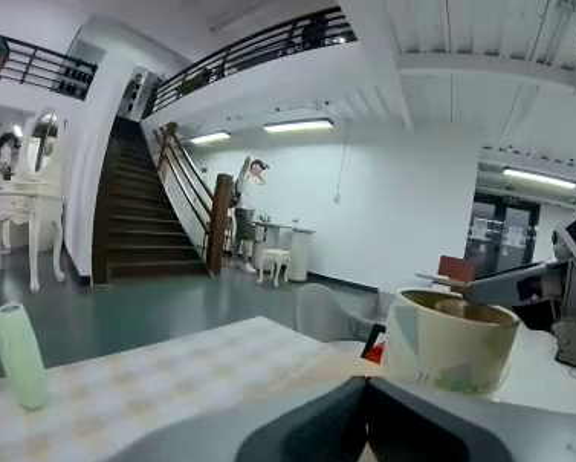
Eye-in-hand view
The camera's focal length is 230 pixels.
Camera-to-container at pixel (x=449, y=344) range (centimetres)? 18
Which has the larger depth value, point (x=368, y=65) or point (x=365, y=233)? point (x=365, y=233)
does the camera sit more than 20 centimeters from point (x=213, y=374) Yes
What's the depth to point (x=341, y=286) (centimetres)? 315
Depth check: which is nearer the camera, point (x=498, y=419) or point (x=370, y=176)? point (x=498, y=419)
What is the depth value of point (x=191, y=78) (centimetres)? 434
